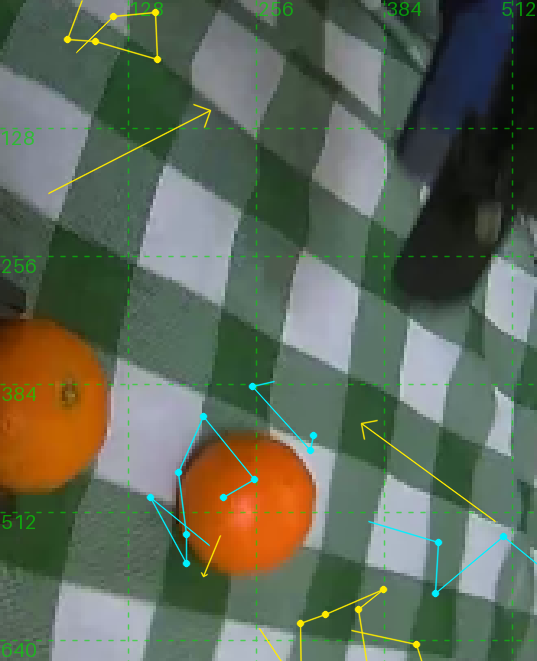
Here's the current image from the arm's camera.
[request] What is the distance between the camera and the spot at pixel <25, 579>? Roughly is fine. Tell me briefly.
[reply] It's roughly 7 in from the lens.
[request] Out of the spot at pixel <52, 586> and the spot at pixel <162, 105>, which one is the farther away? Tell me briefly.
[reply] The farther one is the spot at pixel <162, 105>.
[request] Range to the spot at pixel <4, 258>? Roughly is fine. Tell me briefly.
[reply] 7 in or so.
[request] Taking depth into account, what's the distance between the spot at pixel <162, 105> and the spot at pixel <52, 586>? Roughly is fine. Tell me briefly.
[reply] ~6 in
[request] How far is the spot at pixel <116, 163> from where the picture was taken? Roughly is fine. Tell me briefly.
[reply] Roughly 8 in.
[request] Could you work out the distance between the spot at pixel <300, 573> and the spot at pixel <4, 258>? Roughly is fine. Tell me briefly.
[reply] That's roughly 5 in.
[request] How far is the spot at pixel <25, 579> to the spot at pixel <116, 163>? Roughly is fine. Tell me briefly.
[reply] It's about 4 in.
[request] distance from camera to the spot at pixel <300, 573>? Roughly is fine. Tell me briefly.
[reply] Its depth is about 9 in.
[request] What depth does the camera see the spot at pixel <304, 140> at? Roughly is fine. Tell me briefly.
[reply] 10 in, roughly.
